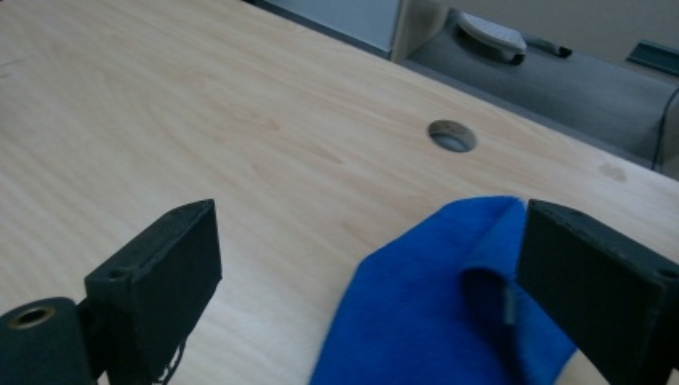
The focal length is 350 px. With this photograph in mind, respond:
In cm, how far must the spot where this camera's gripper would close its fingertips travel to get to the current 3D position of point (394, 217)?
16.1

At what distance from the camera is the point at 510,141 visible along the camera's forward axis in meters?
0.347

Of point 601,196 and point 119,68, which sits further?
point 119,68

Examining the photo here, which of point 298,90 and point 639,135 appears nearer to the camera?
point 298,90

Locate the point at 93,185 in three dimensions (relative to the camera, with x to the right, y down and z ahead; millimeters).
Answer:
(-184, -5, 260)

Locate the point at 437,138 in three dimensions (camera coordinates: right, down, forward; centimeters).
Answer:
(9.6, -5.2, 33.8)

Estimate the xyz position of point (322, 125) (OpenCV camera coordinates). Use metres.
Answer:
(-0.015, -0.063, 0.333)

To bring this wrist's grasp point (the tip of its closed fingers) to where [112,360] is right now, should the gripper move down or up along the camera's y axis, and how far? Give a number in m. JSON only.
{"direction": "down", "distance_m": 0.023}

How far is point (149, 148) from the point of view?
0.952 feet

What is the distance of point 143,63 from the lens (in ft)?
1.224

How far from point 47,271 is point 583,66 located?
219.6 cm

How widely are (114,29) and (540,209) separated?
19.69 inches

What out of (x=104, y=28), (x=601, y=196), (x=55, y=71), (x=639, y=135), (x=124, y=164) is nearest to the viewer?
(x=124, y=164)

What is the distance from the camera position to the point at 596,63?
70.31 inches

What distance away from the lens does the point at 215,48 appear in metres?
0.407

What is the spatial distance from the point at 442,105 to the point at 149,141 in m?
0.291

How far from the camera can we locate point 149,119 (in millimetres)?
314

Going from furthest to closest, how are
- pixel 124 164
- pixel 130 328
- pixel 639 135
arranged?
1. pixel 639 135
2. pixel 124 164
3. pixel 130 328

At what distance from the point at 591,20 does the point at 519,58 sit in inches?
23.29

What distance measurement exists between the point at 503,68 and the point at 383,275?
1746mm

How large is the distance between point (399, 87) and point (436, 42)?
1.577 meters

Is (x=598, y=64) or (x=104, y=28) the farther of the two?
(x=598, y=64)

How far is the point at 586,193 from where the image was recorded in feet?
1.010

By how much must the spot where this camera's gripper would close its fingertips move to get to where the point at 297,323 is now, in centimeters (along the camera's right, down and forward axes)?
(-3.4, 7.2, 9.6)

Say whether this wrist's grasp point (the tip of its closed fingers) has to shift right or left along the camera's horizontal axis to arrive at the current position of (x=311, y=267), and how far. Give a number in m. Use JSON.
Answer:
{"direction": "left", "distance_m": 0.027}

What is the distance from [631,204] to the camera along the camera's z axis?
0.305 m

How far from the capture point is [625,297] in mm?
61
